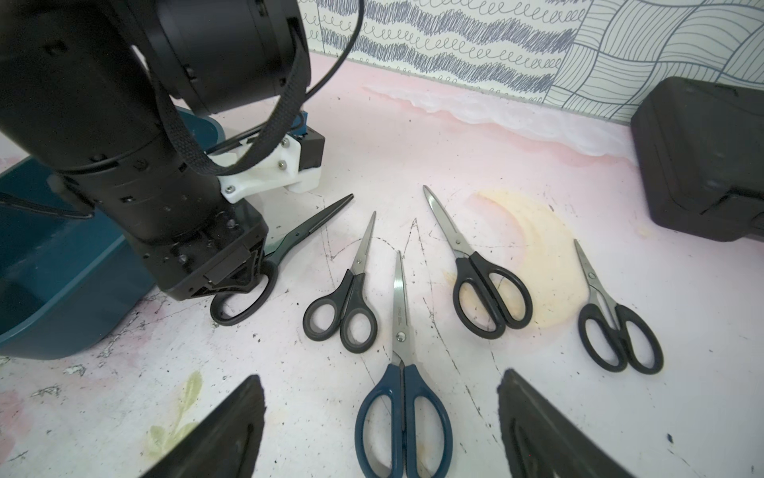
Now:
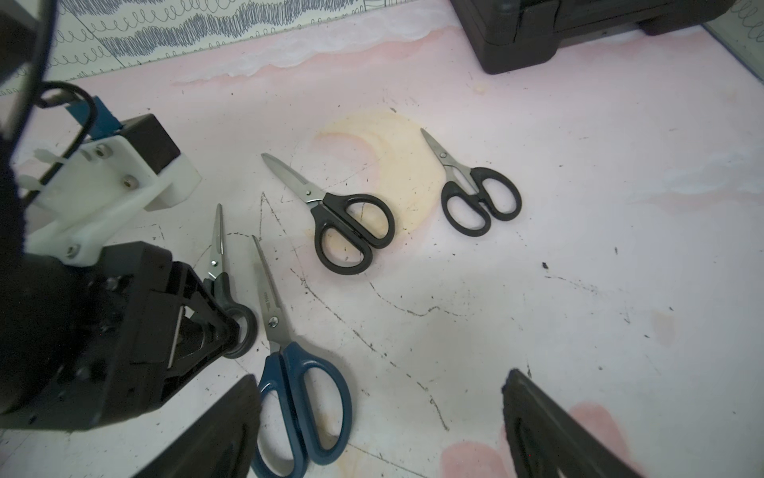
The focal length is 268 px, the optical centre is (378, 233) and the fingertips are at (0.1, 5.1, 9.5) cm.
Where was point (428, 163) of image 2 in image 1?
[574, 275]
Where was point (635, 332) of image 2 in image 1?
out of view
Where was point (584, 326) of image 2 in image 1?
out of view
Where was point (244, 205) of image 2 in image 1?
[397, 221]
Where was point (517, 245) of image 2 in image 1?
[645, 401]
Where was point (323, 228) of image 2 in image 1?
[464, 281]
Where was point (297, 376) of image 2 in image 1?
[412, 397]
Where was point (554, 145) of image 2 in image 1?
[709, 327]
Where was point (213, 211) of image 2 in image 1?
[369, 213]
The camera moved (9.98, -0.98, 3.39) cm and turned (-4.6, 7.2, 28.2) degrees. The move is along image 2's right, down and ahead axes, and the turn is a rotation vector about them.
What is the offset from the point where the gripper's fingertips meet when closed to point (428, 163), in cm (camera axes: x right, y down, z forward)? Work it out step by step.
Same point in image 1: (574, 275)
Lens distortion: small
Without the rotation = (574, 275) rotated by (4.6, -7.2, -28.2) degrees = (520, 169)
Parallax in x = 520 - 428 = 92 px
Pixels from centre = 520 - 378 = 142 px
Depth = (focal length × move right - pixels from centre × move ahead) / parallax = (268 × 9.98 - 142 × 3.39) / 92 = (2674.64 - 481.38) / 92 = 2193.26 / 92 = 23.8 cm
Right of the camera ≈ 4.5 cm
Down from the camera ≈ -5.8 cm
From the fingertips = (right, down, depth) - fingertips = (4.5, -5.8, 23.8) - (0.1, 5.1, 9.5) = (4.4, -10.9, 14.3) cm
Between the fingers? no
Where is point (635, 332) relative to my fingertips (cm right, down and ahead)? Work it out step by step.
Same point in image 1: out of view, so can't triangulate
Estimated depth ≈ 16.4 cm
Right of the camera ≈ 15.8 cm
Down from the camera ≈ 5.7 cm
From the fingertips = (right, down, depth) - fingertips = (15.8, 5.7, 16.4) - (0.1, 5.1, 9.5) = (15.7, 0.6, 6.9) cm
Between the fingers? no
